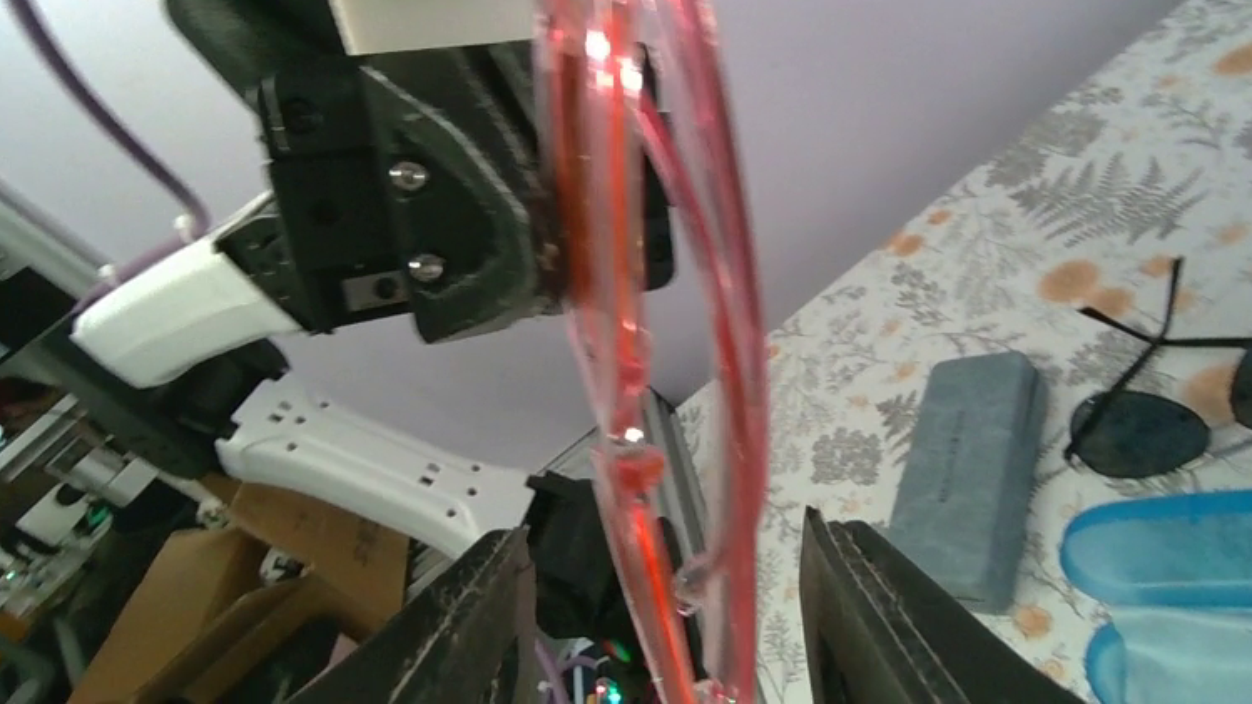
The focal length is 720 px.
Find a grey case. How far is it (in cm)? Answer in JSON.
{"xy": [956, 529], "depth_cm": 39.6}
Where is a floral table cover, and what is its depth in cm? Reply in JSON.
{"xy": [1197, 159], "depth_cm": 51.1}
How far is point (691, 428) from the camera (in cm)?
70.4
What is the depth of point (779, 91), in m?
0.689
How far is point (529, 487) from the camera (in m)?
0.470
